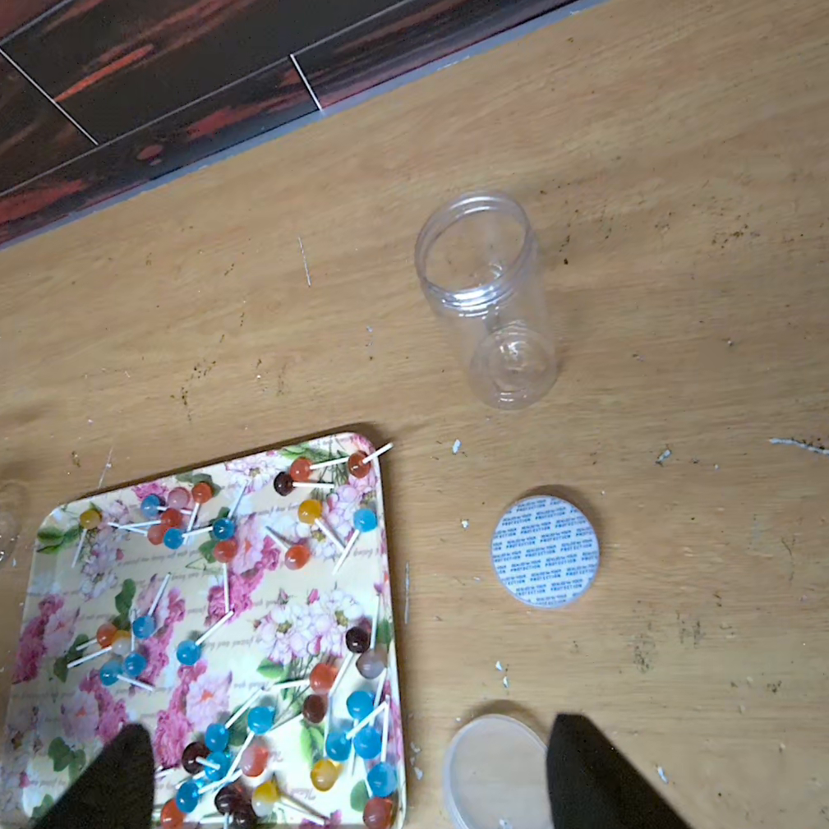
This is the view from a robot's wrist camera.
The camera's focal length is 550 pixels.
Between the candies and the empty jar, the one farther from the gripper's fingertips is the candies.
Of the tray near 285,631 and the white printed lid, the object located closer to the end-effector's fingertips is the white printed lid.
